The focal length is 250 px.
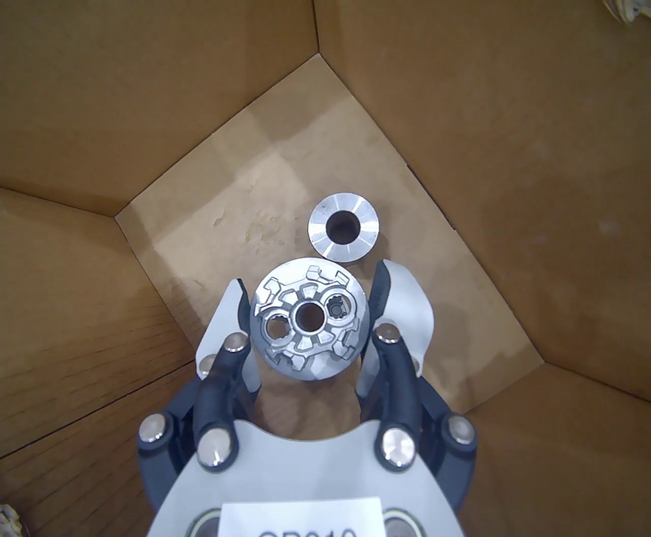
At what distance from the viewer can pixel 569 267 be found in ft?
0.33

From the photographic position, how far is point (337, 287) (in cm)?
11.0

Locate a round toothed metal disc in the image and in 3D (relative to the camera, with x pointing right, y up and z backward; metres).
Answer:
(308, 319), at (-0.004, -0.023, -0.109)

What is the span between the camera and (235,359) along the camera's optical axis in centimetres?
8.3

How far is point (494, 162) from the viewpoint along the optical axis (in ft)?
0.35

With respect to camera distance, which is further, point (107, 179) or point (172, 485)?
point (107, 179)

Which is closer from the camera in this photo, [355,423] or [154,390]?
[154,390]

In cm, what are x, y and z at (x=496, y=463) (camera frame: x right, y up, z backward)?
(10.0, -10.7, -12.8)

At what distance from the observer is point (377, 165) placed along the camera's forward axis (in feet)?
0.58

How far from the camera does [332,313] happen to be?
0.356 ft

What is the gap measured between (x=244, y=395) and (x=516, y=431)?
0.529 feet

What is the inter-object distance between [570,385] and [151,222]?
0.31m

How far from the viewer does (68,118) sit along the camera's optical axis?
122 millimetres

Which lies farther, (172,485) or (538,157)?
(538,157)

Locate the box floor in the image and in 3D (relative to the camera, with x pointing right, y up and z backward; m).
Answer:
[224,203], at (-0.072, 0.050, -0.189)

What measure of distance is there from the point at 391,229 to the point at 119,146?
0.19 metres

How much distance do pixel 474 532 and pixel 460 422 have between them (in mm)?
98

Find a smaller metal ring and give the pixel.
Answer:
(344, 232)

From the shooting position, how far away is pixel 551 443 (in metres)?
0.12

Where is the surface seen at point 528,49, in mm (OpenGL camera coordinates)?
(64, 67, -65)
